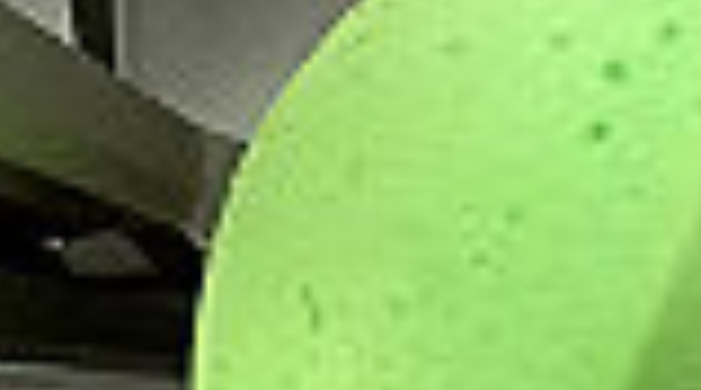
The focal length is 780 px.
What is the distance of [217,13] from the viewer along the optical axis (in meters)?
0.460

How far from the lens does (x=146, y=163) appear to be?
0.205 metres

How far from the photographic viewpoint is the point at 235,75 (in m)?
0.450

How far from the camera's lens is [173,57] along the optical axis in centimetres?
46.8

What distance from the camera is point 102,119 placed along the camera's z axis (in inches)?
7.45

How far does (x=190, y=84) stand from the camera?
461 millimetres

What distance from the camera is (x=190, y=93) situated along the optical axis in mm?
460

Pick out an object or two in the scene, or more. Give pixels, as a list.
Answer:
- bright green sponge (581,296)

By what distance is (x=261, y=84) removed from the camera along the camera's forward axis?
0.442 m
